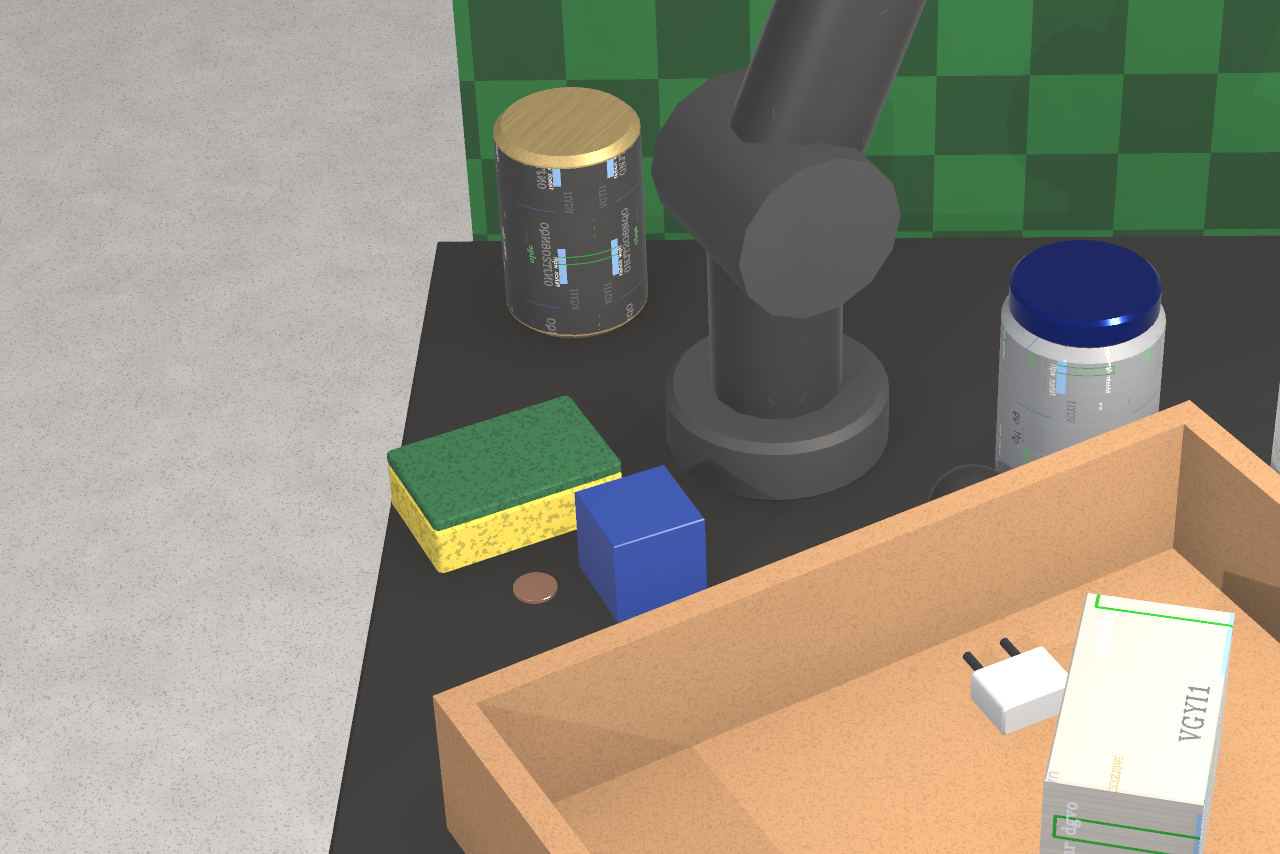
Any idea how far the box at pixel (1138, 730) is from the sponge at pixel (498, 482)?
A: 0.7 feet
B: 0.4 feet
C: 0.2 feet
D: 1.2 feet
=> D
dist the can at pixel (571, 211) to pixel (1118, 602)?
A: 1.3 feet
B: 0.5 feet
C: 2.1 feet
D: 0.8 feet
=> A
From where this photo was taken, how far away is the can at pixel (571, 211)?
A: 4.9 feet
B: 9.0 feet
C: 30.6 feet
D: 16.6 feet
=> A
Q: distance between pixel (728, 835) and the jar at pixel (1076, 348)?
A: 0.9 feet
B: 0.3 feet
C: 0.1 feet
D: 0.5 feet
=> A
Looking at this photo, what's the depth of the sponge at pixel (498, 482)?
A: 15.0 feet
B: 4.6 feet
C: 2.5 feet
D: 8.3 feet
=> B
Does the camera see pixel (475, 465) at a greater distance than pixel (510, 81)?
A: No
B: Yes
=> A
